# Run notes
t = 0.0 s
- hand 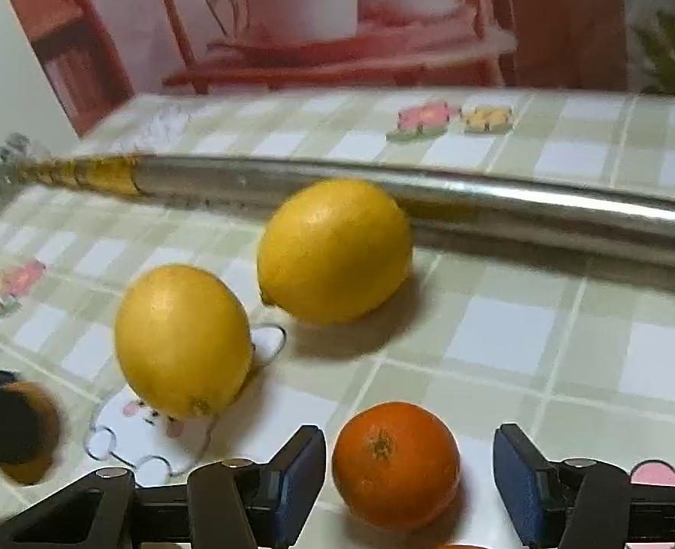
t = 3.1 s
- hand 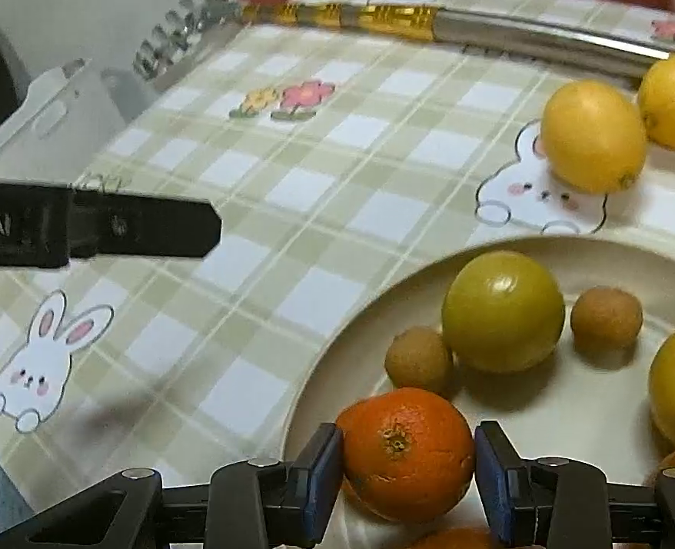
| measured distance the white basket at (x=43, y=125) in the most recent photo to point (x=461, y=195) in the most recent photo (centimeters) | 105.7 |
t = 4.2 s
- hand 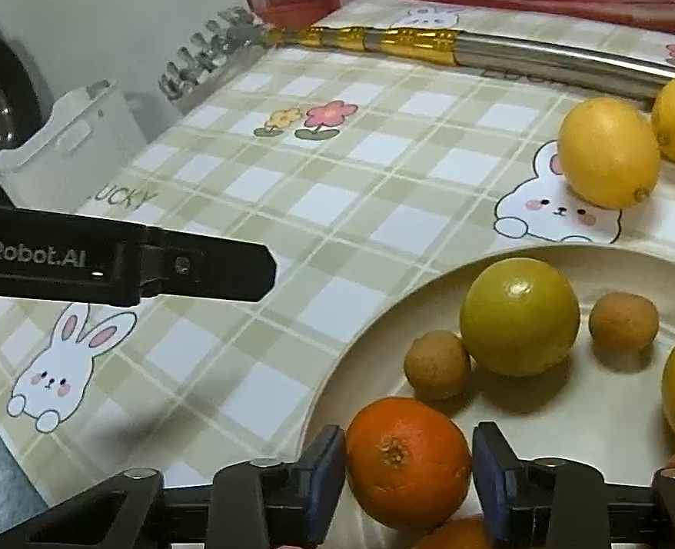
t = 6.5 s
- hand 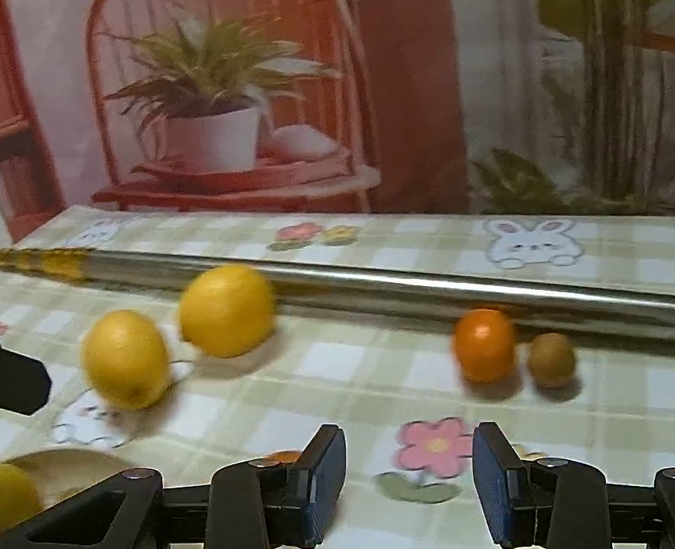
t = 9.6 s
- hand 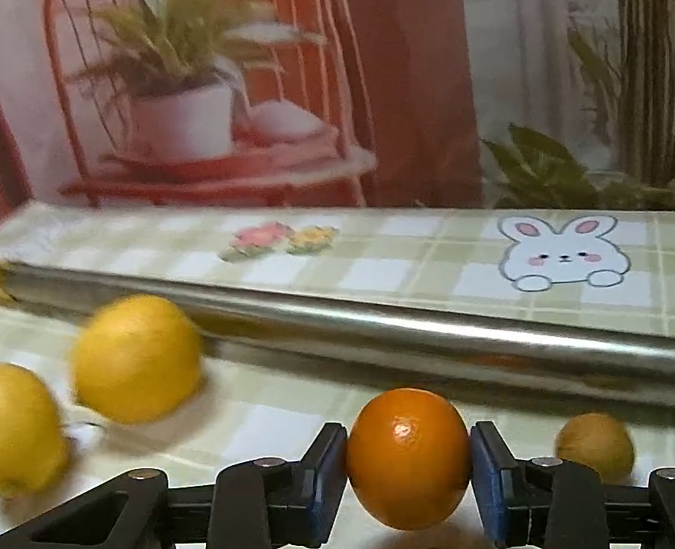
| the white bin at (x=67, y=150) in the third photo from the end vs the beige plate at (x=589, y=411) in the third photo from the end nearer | beige plate |
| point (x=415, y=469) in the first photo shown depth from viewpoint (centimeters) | 13.1 |
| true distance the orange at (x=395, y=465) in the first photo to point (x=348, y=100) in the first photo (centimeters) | 33.4 |
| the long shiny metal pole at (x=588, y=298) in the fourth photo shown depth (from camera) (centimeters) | 29.9 |
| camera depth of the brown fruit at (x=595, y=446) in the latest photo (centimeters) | 16.1 |
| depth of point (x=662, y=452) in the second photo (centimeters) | 18.1 |
